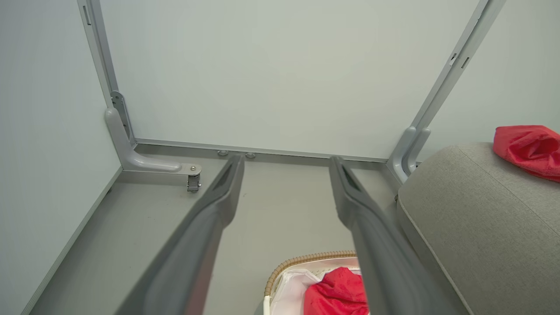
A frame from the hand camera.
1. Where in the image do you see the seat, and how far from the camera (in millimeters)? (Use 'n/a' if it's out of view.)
481,218, 418 mm
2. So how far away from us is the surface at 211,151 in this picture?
846 mm
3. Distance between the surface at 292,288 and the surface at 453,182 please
436 mm
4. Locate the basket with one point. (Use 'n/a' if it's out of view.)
301,260
